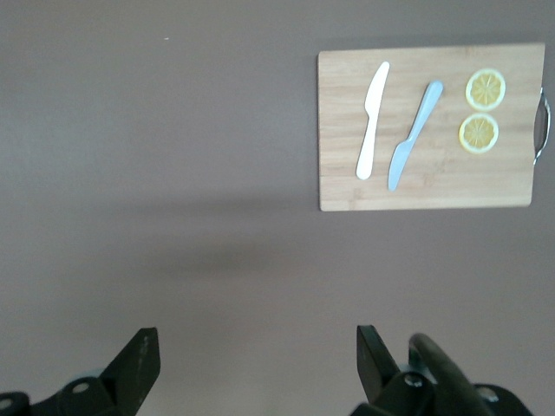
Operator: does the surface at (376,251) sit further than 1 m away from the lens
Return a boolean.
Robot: False
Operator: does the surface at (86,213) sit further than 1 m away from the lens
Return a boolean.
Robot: False
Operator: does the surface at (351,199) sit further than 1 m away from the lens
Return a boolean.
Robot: False
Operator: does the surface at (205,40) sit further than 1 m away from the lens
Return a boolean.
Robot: False
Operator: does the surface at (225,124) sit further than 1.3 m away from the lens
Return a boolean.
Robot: False
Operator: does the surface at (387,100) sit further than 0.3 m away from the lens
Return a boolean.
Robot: True
